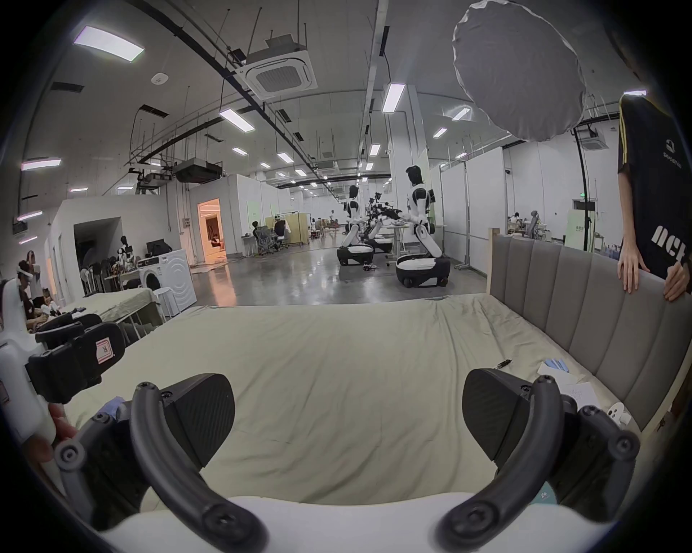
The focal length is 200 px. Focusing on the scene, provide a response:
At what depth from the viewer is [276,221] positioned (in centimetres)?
760.0

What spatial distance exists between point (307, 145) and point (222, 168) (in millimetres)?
3789

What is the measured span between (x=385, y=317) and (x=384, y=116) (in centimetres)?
730.7

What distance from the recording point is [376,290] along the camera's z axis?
267.3cm

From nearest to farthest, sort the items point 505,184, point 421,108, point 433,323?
point 433,323, point 505,184, point 421,108

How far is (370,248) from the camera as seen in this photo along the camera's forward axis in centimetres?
402.4

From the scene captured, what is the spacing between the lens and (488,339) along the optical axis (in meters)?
0.623

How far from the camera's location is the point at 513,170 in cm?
630.6

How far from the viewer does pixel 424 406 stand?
0.422 m

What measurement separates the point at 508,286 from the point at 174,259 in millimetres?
3454

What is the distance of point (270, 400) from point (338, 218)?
788.6 cm

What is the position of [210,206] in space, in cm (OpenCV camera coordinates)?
(-526.8, -272.8, 658.3)

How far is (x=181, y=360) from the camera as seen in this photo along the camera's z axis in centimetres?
61.2

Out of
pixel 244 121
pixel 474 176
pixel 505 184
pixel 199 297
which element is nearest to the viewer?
pixel 505 184

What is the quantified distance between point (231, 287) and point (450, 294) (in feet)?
11.821

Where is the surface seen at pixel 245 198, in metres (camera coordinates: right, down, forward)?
(-3.758, -2.945, 6.785)

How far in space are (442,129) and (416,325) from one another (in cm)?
925.6

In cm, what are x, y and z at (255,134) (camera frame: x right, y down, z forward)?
(-359.8, -567.4, 635.7)

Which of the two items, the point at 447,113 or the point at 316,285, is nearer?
the point at 316,285

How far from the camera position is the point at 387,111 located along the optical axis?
362.7cm

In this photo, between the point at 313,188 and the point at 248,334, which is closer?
the point at 248,334

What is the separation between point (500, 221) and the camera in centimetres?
208.4
